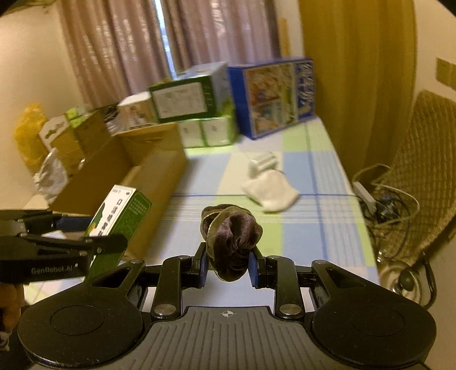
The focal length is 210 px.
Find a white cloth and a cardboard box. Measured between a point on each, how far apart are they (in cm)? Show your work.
White cloth: pixel (270, 189), depth ~ 41.0 cm
Cardboard box: pixel (274, 94), depth ~ 57.2 cm
Gap in the image plane ~ 29.6 cm
Depth gap = 57.2 - 41.0 = 16.2 cm
Total distance = sqrt(gap in the image plane**2 + depth gap**2) = sqrt(29.6**2 + 16.2**2) = 33.7 cm
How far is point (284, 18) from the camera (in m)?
0.736
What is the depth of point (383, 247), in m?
0.465
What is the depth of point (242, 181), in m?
0.503
